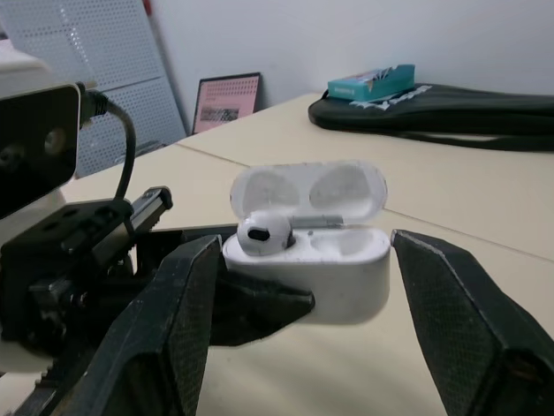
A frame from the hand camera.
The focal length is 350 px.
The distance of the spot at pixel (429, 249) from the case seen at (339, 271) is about 28 millimeters.
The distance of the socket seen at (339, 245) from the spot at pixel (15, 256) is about 104 millimeters.
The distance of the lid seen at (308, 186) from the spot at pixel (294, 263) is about 29 millimeters.
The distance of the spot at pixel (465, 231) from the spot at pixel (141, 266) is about 276 millimeters.
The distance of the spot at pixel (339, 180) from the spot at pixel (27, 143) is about 100 millimeters.
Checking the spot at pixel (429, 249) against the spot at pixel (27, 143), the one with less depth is the spot at pixel (429, 249).
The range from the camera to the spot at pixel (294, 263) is 105 millimeters.
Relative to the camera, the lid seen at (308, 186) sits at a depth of 119 millimeters.
